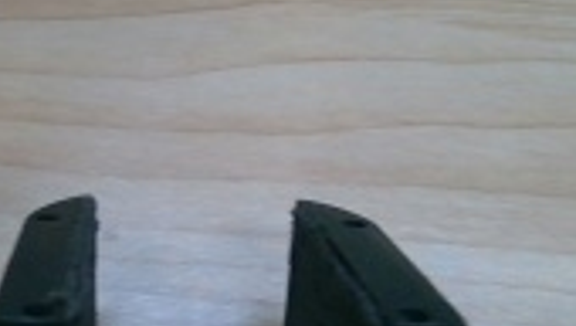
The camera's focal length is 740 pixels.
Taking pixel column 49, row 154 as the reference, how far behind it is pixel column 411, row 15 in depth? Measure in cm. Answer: 3.6 centimeters
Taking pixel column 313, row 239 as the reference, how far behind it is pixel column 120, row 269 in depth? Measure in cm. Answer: 2.5 centimeters
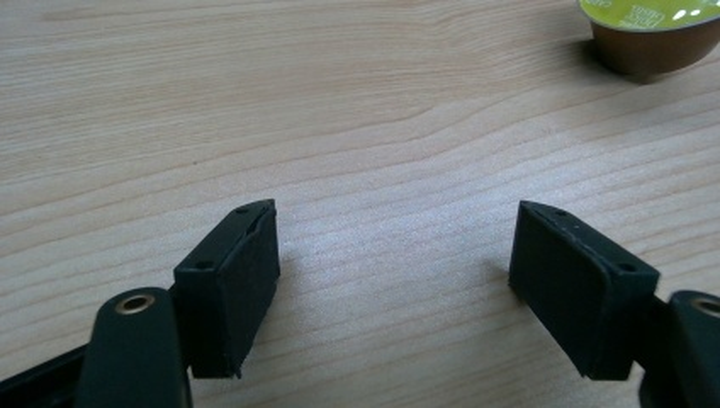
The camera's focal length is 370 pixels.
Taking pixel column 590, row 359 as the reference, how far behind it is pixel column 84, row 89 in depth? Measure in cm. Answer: 8.0 centimeters
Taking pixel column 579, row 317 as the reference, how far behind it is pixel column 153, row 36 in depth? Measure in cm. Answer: 9.5 centimeters
